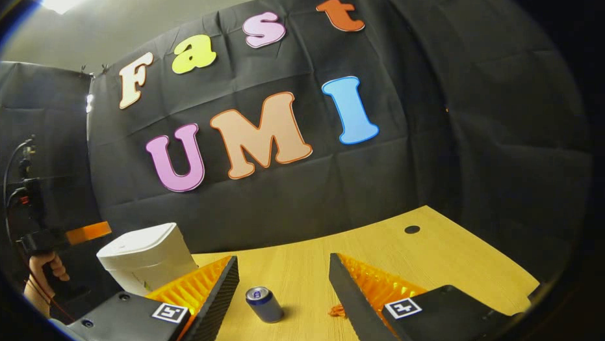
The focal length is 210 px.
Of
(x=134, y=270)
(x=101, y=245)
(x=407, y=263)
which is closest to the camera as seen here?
(x=134, y=270)

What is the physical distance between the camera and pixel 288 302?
1.404ft

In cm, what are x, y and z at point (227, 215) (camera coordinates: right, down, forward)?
(-29.7, 20.2, 80.6)

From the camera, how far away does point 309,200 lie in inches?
31.10

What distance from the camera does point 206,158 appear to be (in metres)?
0.78

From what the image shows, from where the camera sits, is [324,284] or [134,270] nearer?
[134,270]

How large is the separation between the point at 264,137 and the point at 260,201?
27.3 cm

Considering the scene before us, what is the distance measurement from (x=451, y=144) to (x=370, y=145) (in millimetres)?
398

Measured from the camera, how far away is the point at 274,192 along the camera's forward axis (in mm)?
790

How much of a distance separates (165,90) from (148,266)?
2.751 ft

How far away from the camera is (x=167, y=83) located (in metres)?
0.75

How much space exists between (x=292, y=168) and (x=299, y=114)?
8.72 inches

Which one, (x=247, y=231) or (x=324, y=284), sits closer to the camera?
(x=324, y=284)

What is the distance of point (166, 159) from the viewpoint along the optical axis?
2.585 feet

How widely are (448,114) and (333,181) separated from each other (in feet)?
2.02

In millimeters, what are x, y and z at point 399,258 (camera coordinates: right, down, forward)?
(277, 264, 502)

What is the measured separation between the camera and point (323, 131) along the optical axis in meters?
0.76

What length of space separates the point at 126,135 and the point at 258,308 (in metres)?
1.01

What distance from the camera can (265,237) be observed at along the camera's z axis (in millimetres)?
813

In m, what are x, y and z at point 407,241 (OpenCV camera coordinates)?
(0.328, 0.236, 0.566)

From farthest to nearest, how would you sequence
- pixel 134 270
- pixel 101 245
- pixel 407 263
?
pixel 101 245 > pixel 407 263 > pixel 134 270

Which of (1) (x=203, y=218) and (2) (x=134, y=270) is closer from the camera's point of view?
(2) (x=134, y=270)

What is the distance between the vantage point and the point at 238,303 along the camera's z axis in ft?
1.46
